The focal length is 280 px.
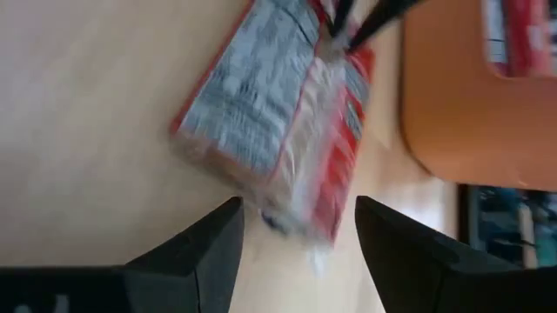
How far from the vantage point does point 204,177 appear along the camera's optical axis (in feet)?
0.371

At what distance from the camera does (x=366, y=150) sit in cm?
23.3

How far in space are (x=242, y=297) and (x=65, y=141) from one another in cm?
9.2

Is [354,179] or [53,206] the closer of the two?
[53,206]

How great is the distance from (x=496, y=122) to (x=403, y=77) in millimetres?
96

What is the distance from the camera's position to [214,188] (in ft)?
0.383

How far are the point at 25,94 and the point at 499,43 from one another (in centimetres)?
37.4

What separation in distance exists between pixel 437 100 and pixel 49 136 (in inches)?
10.92

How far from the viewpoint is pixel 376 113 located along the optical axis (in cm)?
25.4

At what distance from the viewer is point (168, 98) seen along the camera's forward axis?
107 millimetres

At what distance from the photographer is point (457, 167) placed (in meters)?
0.266

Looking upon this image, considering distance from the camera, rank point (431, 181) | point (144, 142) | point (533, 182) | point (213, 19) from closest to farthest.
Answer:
point (144, 142) → point (213, 19) → point (533, 182) → point (431, 181)

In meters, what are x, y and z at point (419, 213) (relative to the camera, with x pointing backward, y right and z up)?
(-0.314, 0.161, -0.062)

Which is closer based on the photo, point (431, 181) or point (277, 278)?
point (277, 278)

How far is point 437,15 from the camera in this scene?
0.272 m

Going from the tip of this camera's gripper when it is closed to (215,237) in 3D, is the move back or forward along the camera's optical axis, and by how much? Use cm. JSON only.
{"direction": "back", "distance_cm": 3.8}

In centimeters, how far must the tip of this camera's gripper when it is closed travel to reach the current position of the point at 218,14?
9.6

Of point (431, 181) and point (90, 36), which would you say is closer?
point (90, 36)

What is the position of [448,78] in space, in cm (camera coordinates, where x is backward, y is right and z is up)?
(-25.0, 15.5, 7.1)

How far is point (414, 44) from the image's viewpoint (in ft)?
0.928

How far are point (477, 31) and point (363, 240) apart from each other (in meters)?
0.243

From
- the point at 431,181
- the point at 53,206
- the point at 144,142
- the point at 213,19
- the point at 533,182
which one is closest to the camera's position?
the point at 53,206

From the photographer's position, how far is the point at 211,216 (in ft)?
0.282

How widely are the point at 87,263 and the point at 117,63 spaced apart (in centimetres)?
6.4

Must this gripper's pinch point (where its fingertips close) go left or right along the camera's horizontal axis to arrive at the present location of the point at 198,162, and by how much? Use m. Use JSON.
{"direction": "left", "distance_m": 0.041}

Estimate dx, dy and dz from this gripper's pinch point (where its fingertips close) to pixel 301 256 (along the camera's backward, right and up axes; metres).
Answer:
(-0.048, 0.004, -0.037)

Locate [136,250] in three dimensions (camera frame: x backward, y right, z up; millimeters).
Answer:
(-93, -46, -31)
